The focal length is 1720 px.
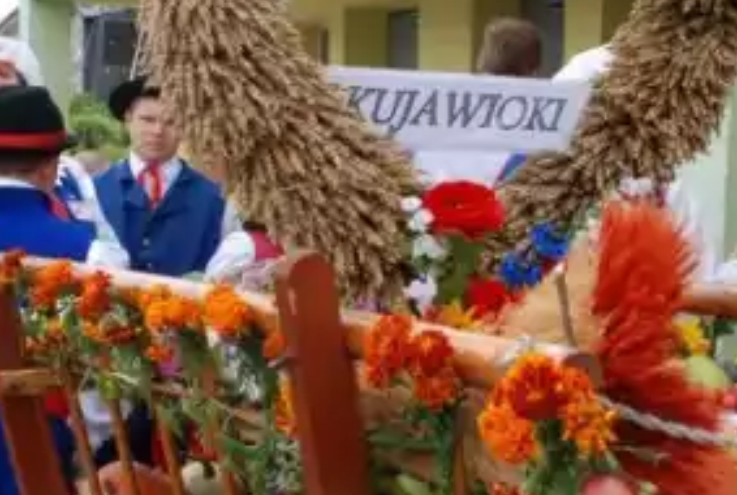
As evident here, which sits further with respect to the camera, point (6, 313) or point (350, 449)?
point (6, 313)

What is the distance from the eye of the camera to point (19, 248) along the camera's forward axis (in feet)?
11.6

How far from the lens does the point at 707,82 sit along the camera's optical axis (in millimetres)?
2787

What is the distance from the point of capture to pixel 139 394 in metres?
2.80

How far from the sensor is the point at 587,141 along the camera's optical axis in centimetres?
277

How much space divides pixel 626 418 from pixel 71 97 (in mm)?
15466

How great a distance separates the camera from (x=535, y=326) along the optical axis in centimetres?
211

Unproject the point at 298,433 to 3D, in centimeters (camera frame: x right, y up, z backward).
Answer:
(-8, -23, -209)

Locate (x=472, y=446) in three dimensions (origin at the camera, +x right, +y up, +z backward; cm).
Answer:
(12, -23, -199)

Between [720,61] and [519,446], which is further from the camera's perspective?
[720,61]

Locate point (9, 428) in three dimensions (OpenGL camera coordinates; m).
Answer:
(-0.68, -0.34, -3.26)

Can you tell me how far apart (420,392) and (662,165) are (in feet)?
3.36

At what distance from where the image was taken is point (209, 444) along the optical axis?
262cm

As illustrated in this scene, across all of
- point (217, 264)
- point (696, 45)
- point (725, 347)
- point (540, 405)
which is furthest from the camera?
point (217, 264)

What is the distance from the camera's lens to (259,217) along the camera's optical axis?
2545 mm

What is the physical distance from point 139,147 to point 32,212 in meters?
2.45

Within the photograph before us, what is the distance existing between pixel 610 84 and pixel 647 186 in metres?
0.18

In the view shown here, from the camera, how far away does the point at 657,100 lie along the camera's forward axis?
277 cm

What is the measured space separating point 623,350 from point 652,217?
17 centimetres

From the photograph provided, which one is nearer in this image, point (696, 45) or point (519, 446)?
point (519, 446)

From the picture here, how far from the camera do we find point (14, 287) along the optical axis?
10.5 ft

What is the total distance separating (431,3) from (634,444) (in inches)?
387

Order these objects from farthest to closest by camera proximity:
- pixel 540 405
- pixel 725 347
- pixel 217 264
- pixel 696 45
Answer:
pixel 217 264 → pixel 725 347 → pixel 696 45 → pixel 540 405
